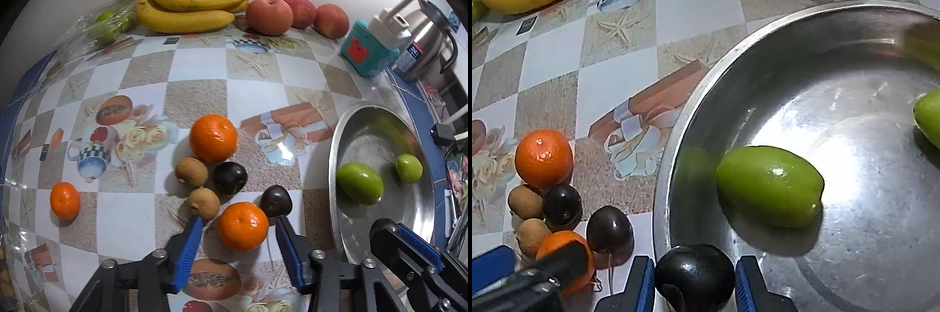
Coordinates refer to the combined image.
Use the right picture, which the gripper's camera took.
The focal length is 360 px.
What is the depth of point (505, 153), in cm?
27.1
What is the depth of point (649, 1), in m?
0.275
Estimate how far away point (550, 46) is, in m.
0.294
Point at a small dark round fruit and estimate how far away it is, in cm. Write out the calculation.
Pixel: (695, 283)
Endpoints: (672, 248), (722, 310)
Apparent span = √((722 - 672)² + (310 - 248)²) = 80 px
Actual span ≈ 2.8 cm
Distance = focal length × actual span / apparent span = 360 × 2.8 / 80 = 12.6 cm
